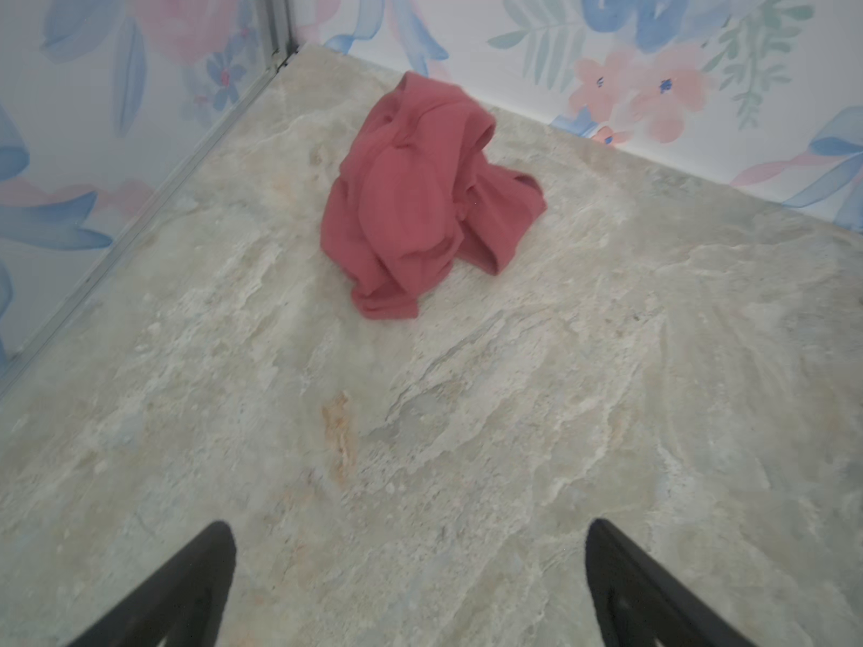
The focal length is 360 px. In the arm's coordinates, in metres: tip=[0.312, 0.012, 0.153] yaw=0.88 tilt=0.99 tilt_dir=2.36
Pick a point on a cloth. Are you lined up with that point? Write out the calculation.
Cloth: at (424, 205)
Going straight down, the gripper lands at: (375, 549)
Offset right in the image ≈ 0.019 m
Offset up in the image ≈ 0.179 m
Image right, in the arm's axes = (cos(yaw), sin(yaw)) = (cos(0.88), sin(0.88)) = (0.637, 0.771)
Image up, in the arm's axes = (-sin(yaw), cos(yaw)) = (-0.771, 0.637)
Move = offset right * image right + offset up * image up = 0.019 * (0.637, 0.771) + 0.179 * (-0.771, 0.637) = (-0.126, 0.129) m
New position = tip + move = (0.312, 0.012) + (-0.126, 0.129) = (0.186, 0.141) m
Length of the move = sqrt((-0.126)^2 + 0.129^2) = 0.180 m
Lined up (within 0.02 m)? 0.180 >= 0.02, so no
